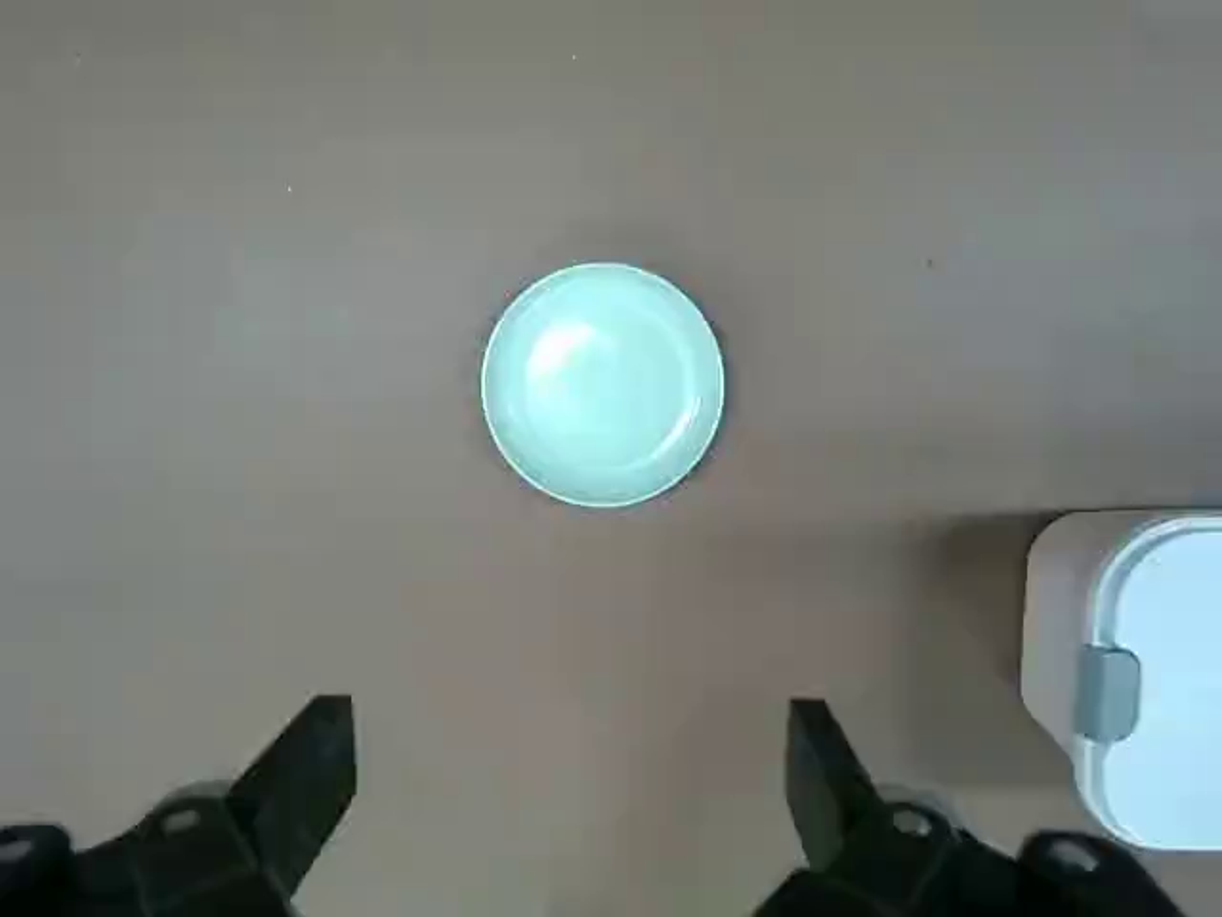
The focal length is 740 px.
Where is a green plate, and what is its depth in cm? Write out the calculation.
Position in the image: (604, 377)
Opposite edges: (602, 264), (602, 507)
Apparent size = 507 - 264 = 243 px
Actual size ~ 20.0 cm
Depth = focal length * actual size / apparent size = 740 * 20.0 / 243 = 60.9 cm
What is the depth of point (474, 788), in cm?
68.7
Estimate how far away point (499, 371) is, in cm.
61.9
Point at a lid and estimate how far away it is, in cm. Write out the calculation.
Position in the image: (1148, 763)
Opposite edges: (1148, 528), (1148, 847)
Apparent size = 847 - 528 = 319 px
Actual size ~ 22.7 cm
Depth = focal length * actual size / apparent size = 740 * 22.7 / 319 = 52.7 cm
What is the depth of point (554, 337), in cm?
62.2
